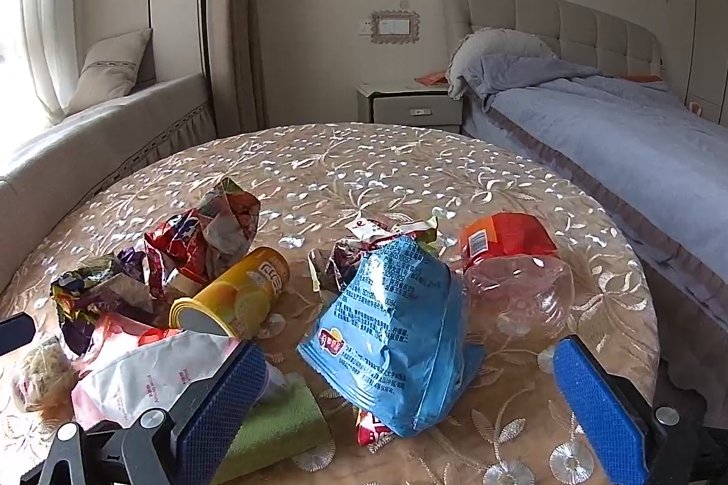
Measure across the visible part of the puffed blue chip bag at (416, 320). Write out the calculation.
True span ≈ 7.5 cm
Endpoints: (353, 405), (453, 272)
Apparent span = √((453 - 353)² + (405 - 272)²) = 166 px
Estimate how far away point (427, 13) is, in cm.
166.6
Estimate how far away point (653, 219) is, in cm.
72.7
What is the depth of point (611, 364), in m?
0.189
